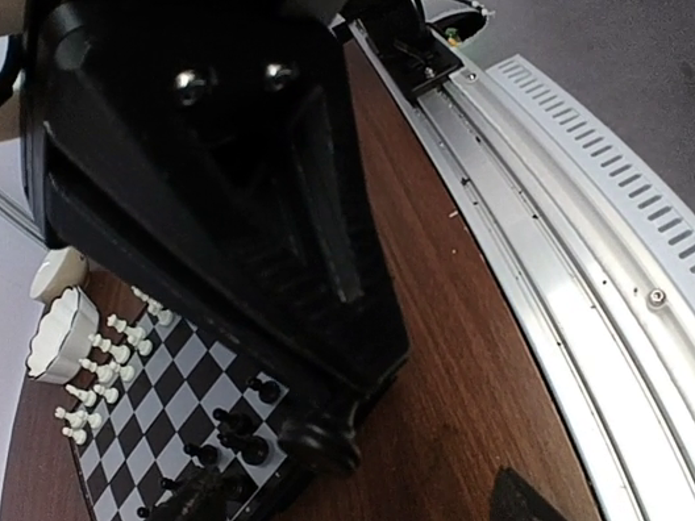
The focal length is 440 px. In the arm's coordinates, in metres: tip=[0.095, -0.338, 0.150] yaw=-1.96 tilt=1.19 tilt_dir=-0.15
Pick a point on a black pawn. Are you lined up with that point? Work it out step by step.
Black pawn: pixel (267, 391)
Going straight down, the gripper lands at: (359, 492)
Gap right in the picture ≈ -0.136 m
Gap up in the picture ≈ 0.095 m
Picture right, in the arm's axes = (cos(yaw), sin(yaw)) = (cos(-1.96), sin(-1.96)) = (-0.379, -0.925)
Picture up, in the arm's axes = (-sin(yaw), cos(yaw)) = (0.925, -0.379)
Move = gap right × picture right + gap up × picture up = -0.136 × (-0.379, -0.925) + 0.095 × (0.925, -0.379) = (0.139, 0.090) m
Target = tip + move = (0.095, -0.338) + (0.139, 0.090) = (0.234, -0.248) m
Distance to move = √(0.139² + 0.090²) = 0.166 m
Lined up (within 0.02 m)? 0.166 ≥ 0.02, so no
